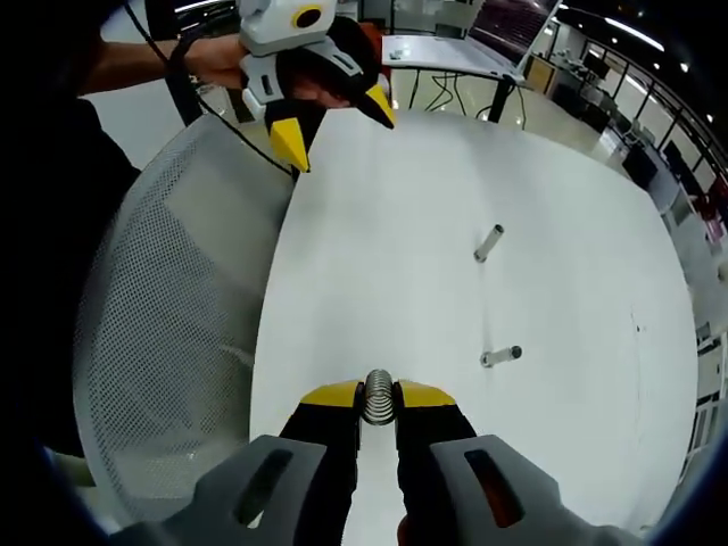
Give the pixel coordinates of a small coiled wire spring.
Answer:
(378, 390)

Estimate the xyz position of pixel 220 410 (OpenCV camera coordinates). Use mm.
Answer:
(-187, 161, 217)

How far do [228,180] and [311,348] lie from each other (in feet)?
0.706

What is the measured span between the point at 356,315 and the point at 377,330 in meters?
0.025

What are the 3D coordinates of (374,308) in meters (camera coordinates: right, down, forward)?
(0.001, 0.031, 0.242)

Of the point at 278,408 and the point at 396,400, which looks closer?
the point at 396,400

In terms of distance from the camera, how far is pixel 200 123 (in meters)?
0.170

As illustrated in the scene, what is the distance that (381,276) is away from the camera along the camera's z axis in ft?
0.843

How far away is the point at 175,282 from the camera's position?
0.635 ft

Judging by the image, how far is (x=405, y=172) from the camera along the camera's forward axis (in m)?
0.329

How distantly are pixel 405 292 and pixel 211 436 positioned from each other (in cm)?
28.8

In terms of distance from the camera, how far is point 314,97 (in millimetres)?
197

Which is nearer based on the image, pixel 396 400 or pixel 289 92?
pixel 396 400

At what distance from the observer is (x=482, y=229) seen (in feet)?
0.937

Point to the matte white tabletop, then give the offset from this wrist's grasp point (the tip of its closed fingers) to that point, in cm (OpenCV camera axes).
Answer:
(455, 172), offset (12.2, -22.5, 20.7)

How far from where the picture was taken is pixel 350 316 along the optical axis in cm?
23.9

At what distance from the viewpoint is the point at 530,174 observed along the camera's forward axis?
345 mm

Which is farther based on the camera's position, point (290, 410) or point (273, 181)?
point (273, 181)

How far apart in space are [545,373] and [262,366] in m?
0.309
